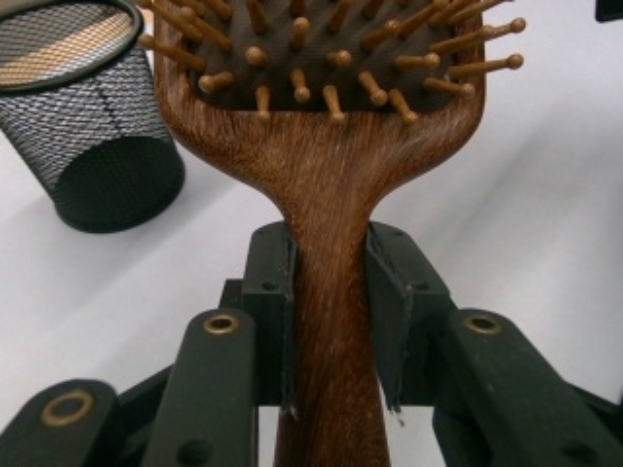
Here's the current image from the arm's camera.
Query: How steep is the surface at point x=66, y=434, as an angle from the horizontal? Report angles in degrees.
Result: 32 deg.
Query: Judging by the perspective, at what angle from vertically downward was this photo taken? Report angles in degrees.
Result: 39 deg.
